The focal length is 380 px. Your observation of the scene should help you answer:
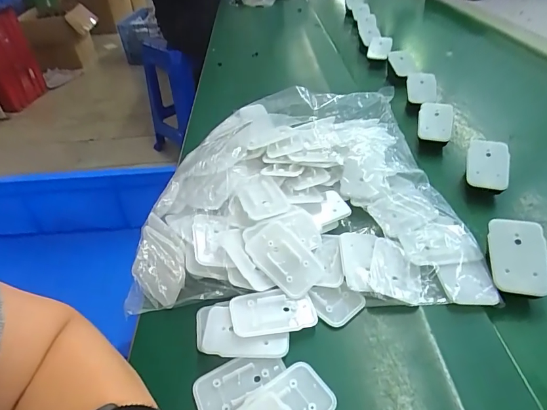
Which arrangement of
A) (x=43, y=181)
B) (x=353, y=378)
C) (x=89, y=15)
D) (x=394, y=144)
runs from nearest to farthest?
(x=353, y=378) < (x=394, y=144) < (x=43, y=181) < (x=89, y=15)

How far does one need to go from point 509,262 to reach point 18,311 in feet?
1.234

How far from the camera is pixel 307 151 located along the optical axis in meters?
0.421

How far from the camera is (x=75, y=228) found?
76.7 cm

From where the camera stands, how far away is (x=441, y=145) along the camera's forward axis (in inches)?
19.36

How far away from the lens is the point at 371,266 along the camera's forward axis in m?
0.329

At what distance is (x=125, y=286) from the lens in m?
0.844

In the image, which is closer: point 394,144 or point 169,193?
point 169,193

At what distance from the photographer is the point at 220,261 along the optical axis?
33.8 cm

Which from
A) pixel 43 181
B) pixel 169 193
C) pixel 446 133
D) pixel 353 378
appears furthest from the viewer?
pixel 43 181

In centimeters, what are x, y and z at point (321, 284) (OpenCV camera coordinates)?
(4.3, 7.0, 33.6)

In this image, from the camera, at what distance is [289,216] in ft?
1.206

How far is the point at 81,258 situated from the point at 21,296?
58.2 centimetres

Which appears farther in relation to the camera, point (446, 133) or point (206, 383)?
point (446, 133)

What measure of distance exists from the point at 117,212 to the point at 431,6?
0.982 meters

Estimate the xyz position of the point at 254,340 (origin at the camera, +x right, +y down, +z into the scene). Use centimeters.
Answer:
(-1.5, 10.7, 30.1)

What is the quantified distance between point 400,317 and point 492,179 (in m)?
0.197

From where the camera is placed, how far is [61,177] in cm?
70.1

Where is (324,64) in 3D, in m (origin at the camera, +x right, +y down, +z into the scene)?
(0.136, -0.371, 1.003)

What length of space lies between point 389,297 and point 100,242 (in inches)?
25.90

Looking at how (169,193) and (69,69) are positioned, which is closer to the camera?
(169,193)

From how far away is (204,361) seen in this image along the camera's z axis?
30.4cm

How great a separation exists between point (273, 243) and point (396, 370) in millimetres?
142
